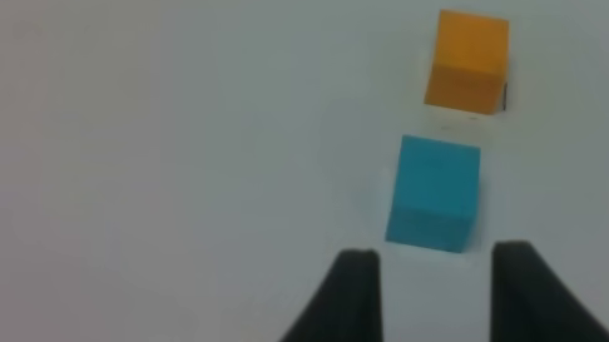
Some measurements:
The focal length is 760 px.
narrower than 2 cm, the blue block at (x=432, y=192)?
No.

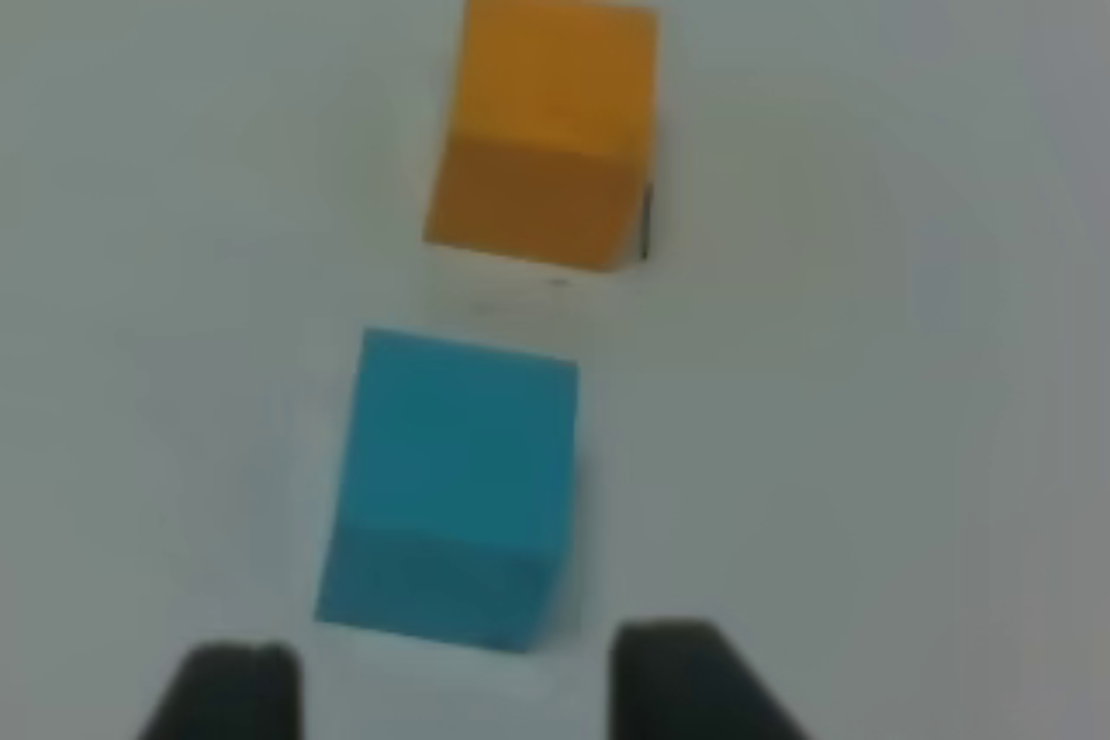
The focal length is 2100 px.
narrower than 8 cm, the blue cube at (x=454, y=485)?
Yes.

